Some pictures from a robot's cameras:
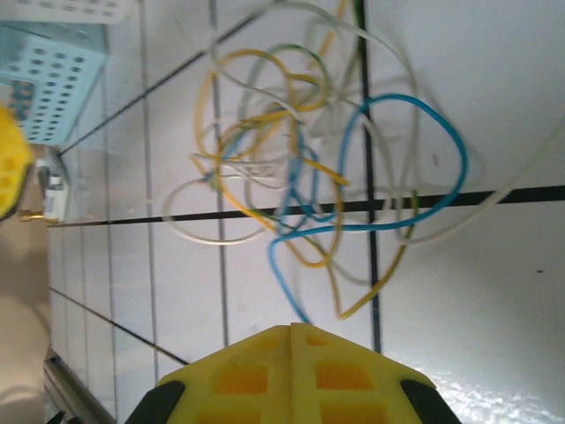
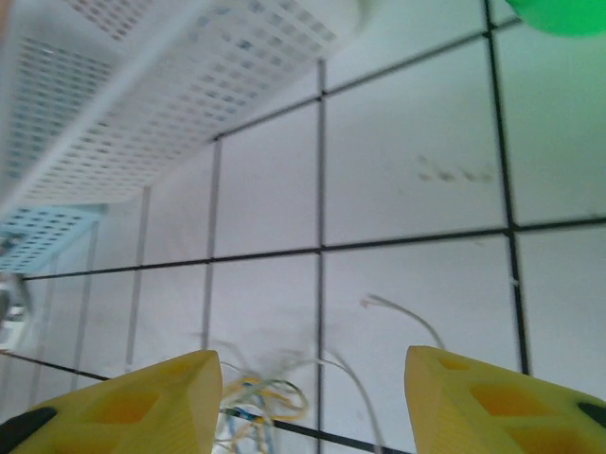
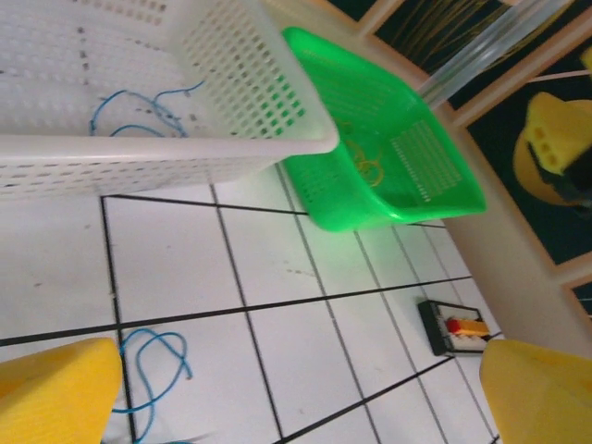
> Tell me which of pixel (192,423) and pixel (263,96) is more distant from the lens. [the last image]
My answer is pixel (263,96).
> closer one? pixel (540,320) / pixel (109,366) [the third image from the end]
Closer: pixel (540,320)
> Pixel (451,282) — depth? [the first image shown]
Roughly 4.3 inches from the viewpoint.
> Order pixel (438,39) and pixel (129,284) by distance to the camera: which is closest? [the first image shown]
Pixel (438,39) is closest.
